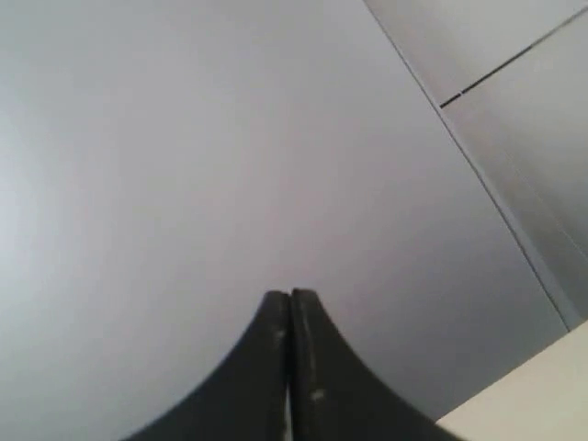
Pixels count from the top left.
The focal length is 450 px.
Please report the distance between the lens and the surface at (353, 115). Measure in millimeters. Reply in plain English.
The surface at (353, 115) lies at roughly 910mm from the camera.
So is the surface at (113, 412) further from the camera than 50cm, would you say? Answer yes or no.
yes
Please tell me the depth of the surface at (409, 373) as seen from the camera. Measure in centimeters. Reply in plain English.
The camera is separated from the surface at (409, 373) by 85.4cm.
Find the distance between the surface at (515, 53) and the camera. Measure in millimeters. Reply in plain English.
In this image, the depth of the surface at (515, 53) is roughly 1236mm.
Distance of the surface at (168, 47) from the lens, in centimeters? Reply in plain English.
The camera sees the surface at (168, 47) at a depth of 91.2cm.
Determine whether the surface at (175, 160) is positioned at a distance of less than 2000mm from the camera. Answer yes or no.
yes
